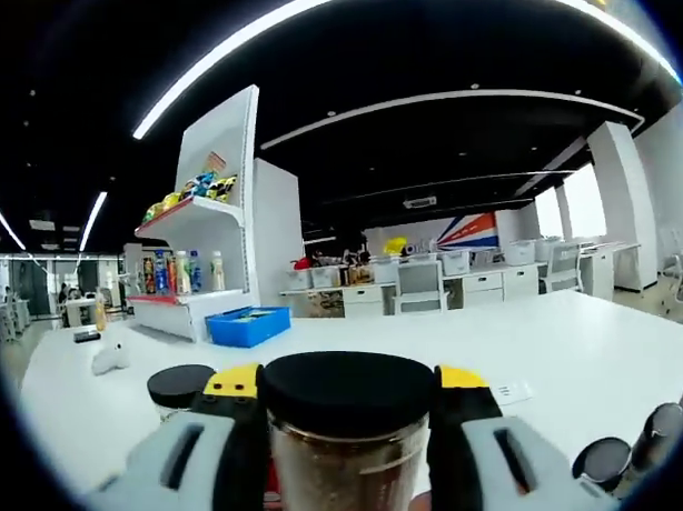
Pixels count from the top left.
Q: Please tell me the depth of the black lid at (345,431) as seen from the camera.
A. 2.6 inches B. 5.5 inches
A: A
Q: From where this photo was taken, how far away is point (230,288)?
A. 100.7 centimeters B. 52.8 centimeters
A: A
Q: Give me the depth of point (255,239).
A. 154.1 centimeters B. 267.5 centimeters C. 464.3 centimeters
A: B
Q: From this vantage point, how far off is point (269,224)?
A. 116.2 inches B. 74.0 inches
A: A
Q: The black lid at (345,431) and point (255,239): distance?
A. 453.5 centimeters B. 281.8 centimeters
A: B
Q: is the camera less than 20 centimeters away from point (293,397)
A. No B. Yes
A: B
